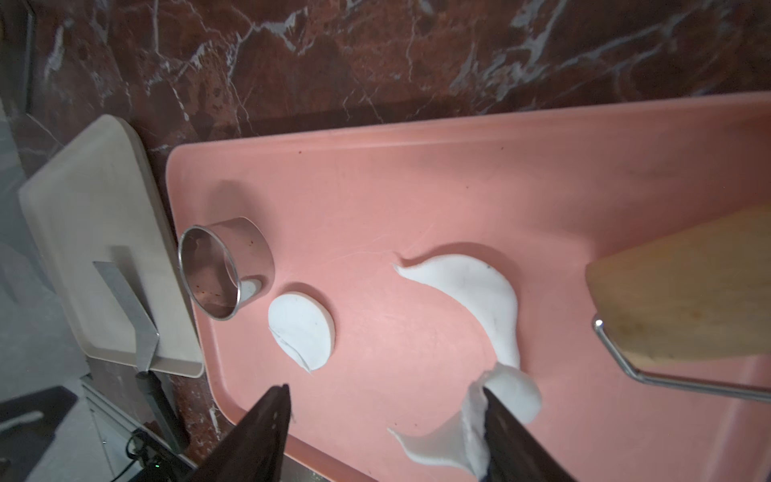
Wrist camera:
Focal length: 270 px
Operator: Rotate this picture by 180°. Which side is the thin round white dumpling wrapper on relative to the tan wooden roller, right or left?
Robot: right
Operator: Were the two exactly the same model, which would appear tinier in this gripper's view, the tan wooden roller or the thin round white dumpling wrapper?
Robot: the thin round white dumpling wrapper
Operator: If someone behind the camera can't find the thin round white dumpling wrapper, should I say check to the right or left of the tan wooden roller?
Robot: left
